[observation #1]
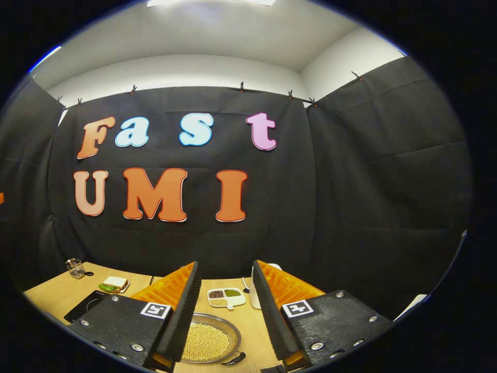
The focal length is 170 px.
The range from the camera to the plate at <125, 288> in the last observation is 17.5 in.
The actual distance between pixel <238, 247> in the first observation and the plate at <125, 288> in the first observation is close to 25.2 in.
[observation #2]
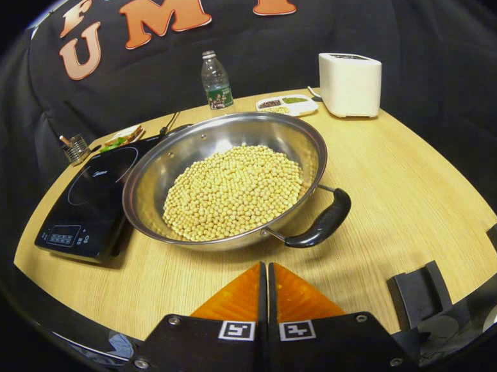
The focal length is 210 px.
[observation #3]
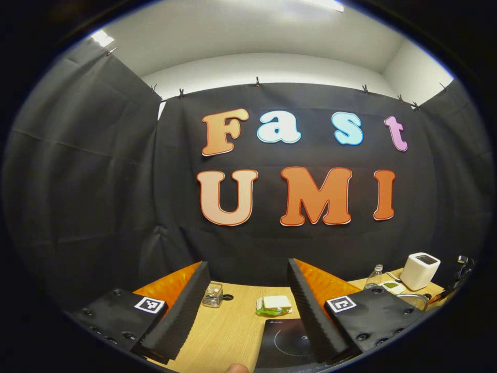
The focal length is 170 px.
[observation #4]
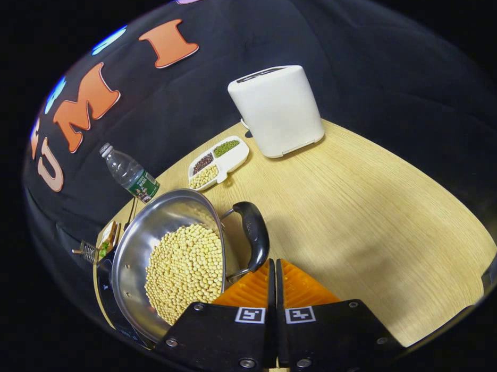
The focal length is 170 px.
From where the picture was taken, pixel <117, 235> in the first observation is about 25.5 in away.
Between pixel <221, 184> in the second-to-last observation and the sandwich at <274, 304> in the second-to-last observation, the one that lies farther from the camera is pixel <221, 184> in the second-to-last observation.
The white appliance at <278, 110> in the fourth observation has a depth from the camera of 8.3 in.
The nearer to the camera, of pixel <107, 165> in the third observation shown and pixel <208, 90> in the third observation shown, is pixel <107, 165> in the third observation shown.
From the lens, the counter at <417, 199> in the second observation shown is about 7.6 in away.
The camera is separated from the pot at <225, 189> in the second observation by 10.1 in.
